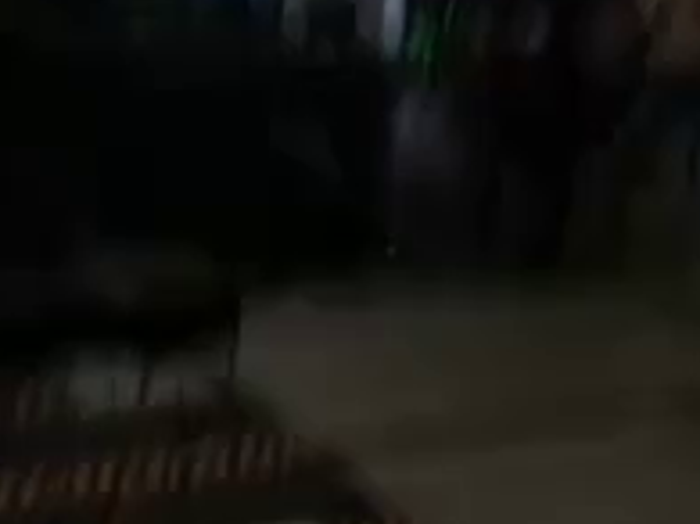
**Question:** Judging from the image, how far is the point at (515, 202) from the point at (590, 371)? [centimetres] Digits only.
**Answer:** 146.7

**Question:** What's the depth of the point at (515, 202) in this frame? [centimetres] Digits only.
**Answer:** 528.7

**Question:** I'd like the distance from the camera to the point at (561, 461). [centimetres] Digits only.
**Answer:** 315.3

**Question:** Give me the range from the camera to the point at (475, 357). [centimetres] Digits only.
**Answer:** 401.4

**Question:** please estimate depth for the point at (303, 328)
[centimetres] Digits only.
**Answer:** 419.2

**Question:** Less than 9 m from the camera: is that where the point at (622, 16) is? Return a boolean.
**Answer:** true

